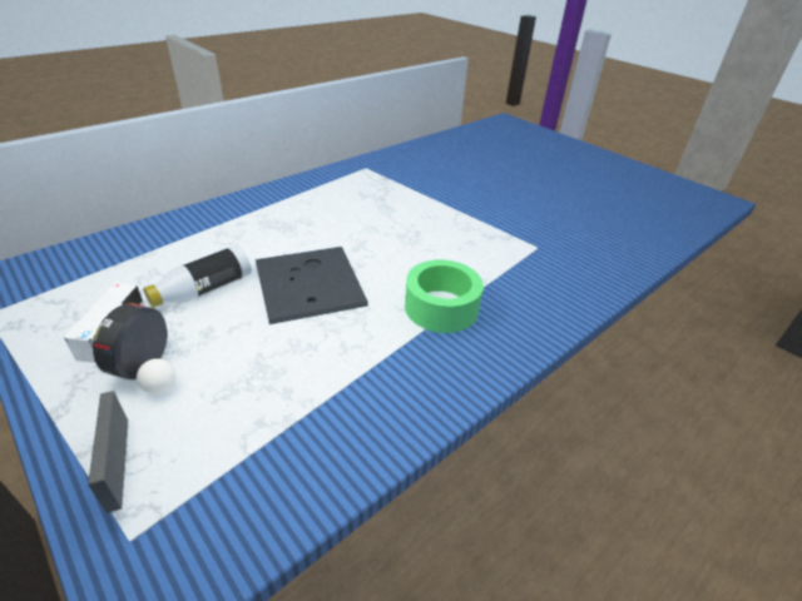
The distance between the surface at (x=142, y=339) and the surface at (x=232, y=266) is 18.0 cm.
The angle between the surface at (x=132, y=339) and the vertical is 0°.
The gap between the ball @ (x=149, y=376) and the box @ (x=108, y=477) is 3.0 cm.
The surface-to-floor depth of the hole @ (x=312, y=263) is 0.4 cm.
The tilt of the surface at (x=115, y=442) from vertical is 0°.
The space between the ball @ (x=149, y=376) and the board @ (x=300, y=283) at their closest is 13.3 cm.
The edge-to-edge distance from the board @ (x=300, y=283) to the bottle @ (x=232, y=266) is 0.9 cm.
